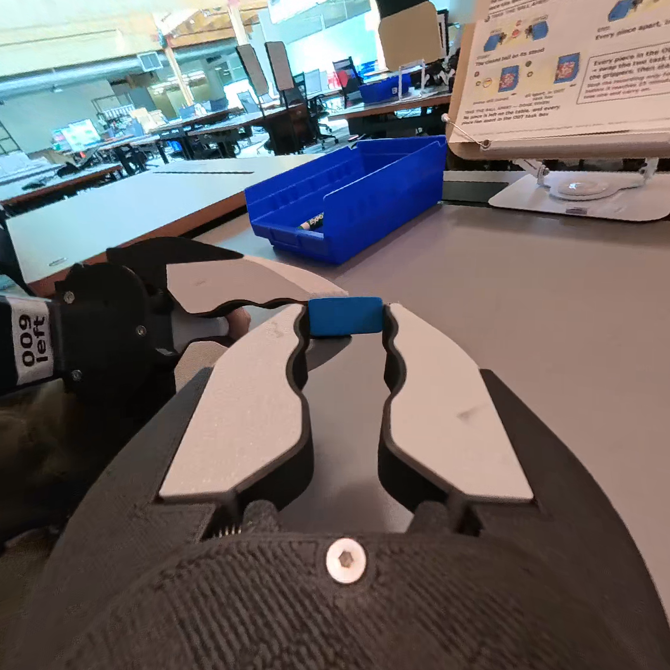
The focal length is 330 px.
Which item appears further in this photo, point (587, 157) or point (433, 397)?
point (587, 157)

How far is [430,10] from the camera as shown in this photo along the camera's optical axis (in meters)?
1.53

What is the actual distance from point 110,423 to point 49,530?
0.09m

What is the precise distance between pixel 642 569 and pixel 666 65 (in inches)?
19.08

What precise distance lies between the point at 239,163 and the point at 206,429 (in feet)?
4.28

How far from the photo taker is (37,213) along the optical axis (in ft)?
4.42

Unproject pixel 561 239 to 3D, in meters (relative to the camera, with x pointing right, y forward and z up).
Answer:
(0.283, 0.402, 0.119)

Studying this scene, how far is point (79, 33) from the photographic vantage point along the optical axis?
184.73 inches

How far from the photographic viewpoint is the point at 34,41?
449.9 cm

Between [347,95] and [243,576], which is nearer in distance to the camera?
[243,576]

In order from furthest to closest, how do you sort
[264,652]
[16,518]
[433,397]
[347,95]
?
[347,95]
[16,518]
[433,397]
[264,652]

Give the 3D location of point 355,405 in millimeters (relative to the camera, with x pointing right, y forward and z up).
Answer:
(18, 280, -59)

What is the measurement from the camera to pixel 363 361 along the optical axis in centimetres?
31.9

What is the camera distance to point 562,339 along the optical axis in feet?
0.92

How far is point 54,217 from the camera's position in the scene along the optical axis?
3.803ft

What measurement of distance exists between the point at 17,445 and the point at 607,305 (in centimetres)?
48.5

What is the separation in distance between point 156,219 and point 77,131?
5959mm

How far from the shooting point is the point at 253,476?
0.220 ft

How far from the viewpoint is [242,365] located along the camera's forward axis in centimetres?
9.5

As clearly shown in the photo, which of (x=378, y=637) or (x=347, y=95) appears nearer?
(x=378, y=637)

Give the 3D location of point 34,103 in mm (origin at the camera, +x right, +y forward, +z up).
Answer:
(-4247, 4810, 3301)

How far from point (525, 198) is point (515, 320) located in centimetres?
31.3

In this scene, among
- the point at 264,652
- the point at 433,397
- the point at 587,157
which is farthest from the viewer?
the point at 587,157
